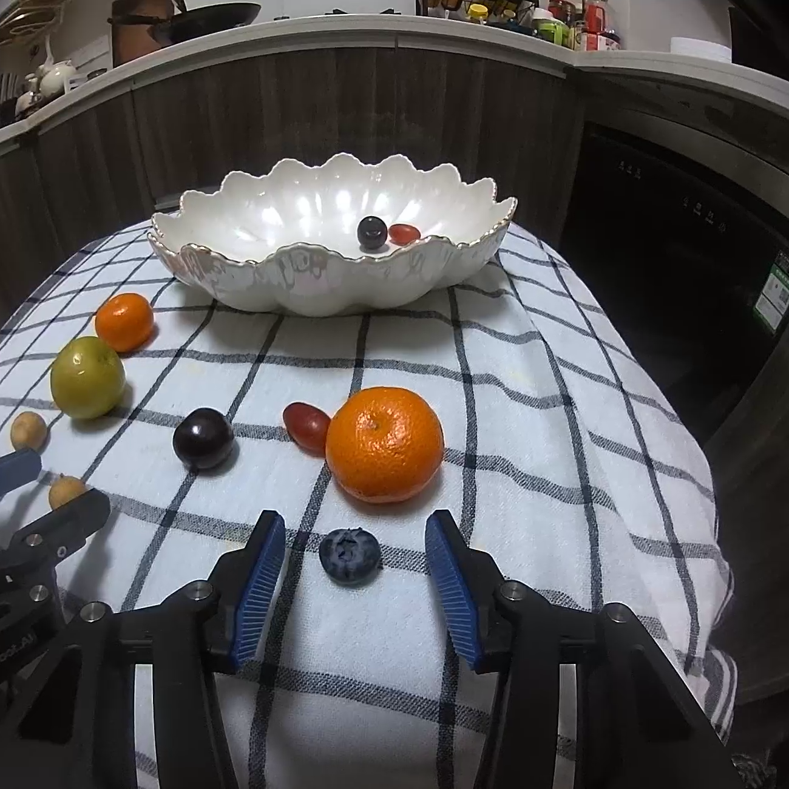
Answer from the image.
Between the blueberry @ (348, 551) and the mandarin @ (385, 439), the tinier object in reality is the blueberry.
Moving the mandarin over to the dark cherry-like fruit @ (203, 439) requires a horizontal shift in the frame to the left.
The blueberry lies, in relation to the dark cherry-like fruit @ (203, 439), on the right side of it in the image.
